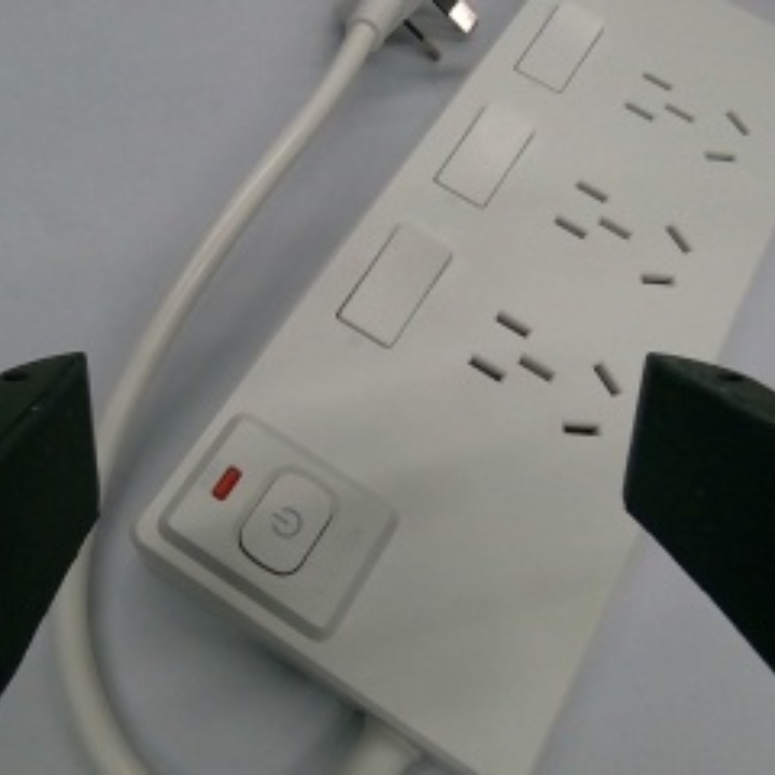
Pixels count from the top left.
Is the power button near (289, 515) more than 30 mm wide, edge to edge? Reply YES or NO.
NO.
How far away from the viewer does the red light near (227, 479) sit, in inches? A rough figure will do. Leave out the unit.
5
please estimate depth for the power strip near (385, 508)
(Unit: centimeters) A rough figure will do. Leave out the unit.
14
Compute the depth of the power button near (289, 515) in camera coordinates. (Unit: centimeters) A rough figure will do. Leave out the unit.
13
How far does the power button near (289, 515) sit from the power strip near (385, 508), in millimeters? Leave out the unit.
19
